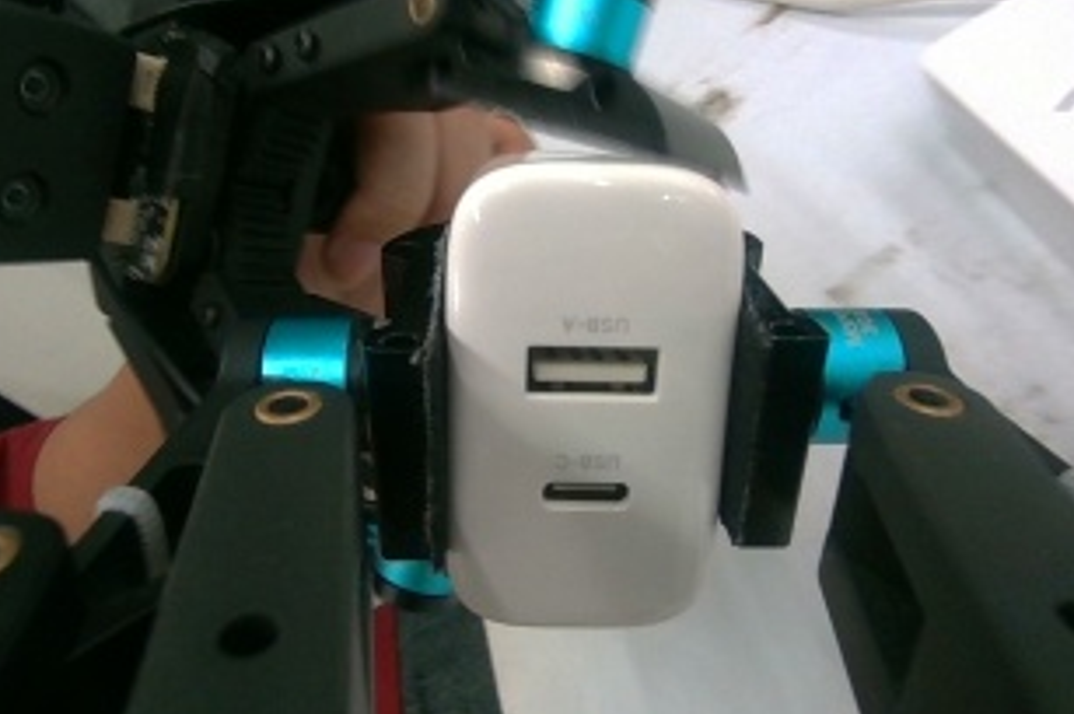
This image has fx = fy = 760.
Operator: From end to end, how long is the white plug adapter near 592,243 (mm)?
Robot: 56mm.
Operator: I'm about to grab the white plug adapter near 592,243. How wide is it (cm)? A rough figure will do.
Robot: 3cm.
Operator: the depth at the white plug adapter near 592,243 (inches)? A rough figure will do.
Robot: 3in.
